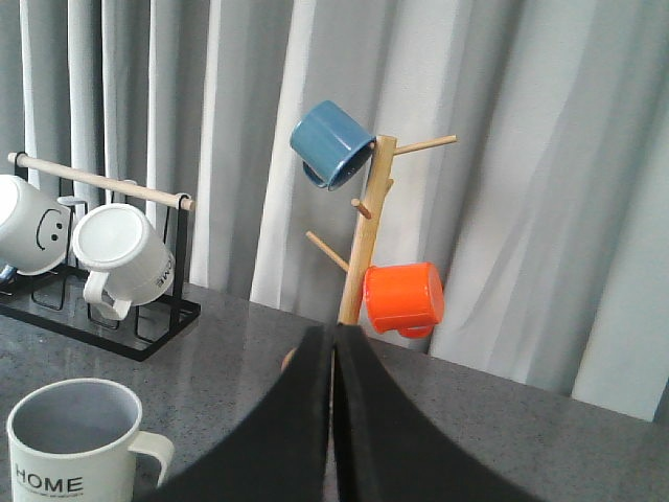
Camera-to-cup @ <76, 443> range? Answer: 38.8 centimeters
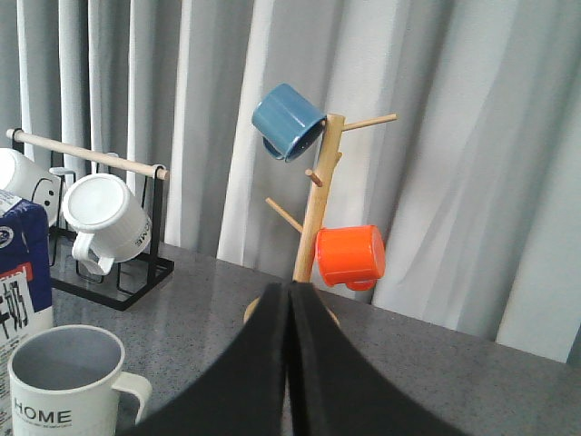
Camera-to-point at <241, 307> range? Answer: 63.6 centimeters
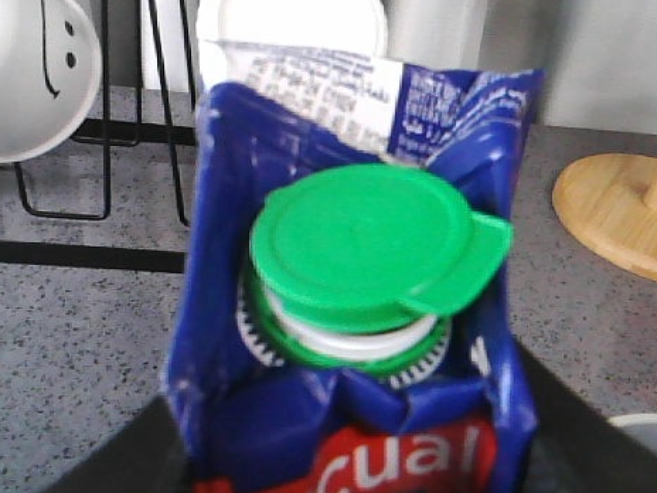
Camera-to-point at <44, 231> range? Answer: 38.8 centimeters
